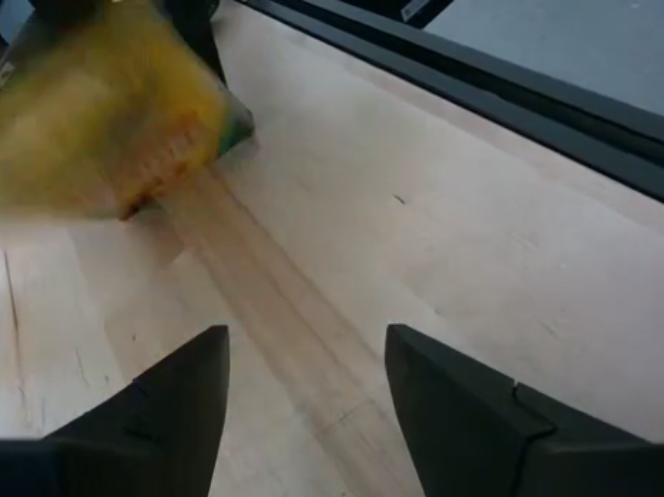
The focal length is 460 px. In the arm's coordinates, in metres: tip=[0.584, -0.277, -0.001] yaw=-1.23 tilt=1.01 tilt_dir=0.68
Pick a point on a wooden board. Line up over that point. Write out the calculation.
Wooden board: pixel (388, 214)
Spot straight below the gripper: (336, 363)
Offset right in the image: about 0.020 m
Offset up in the image: about 0.043 m
Image right, in the arm's axes = (cos(yaw), sin(yaw)) = (cos(-1.23), sin(-1.23)) = (0.334, -0.942)
Image up, in the arm's axes = (-sin(yaw), cos(yaw)) = (0.942, 0.334)
Move = offset right * image right + offset up * image up = 0.020 * (0.334, -0.942) + 0.043 * (0.942, 0.334) = (0.047, -0.004) m
New position = tip + move = (0.584, -0.277) + (0.047, -0.004) = (0.631, -0.281) m
Distance to move = sqrt(0.047^2 + (-0.004)^2) = 0.047 m
Lined up already (within 0.02 m)? 0.047 >= 0.02, so no
